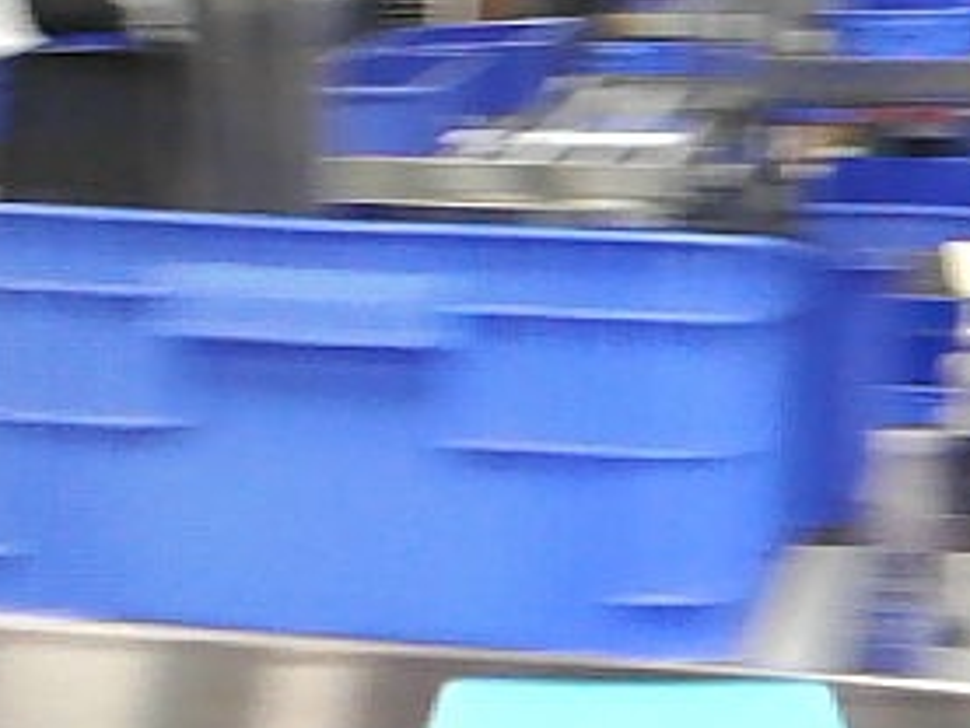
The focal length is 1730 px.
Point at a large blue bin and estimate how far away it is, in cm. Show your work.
Location: (393, 432)
Edge pixels: (370, 634), (387, 225)
Apparent size = sqrt((387 - 370)^2 + (634 - 225)^2) = 409 px
Physical size: about 15.2 cm
Depth = focal length * physical size / apparent size = 1730 * 15.2 / 409 = 64.3 cm
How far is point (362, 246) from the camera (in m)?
0.628
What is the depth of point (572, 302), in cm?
61.8
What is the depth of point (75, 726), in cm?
63.7
